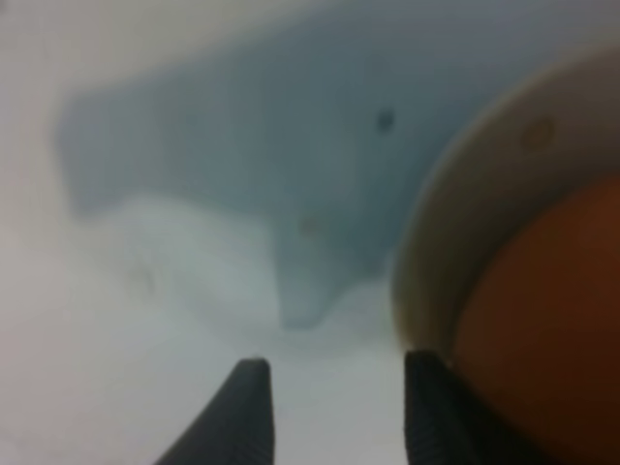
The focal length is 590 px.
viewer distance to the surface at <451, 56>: 5 inches
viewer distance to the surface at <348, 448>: 7 inches
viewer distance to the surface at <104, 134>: 5 inches
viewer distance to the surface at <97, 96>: 5 inches
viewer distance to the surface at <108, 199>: 5 inches
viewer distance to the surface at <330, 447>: 7 inches
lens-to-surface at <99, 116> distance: 5 inches
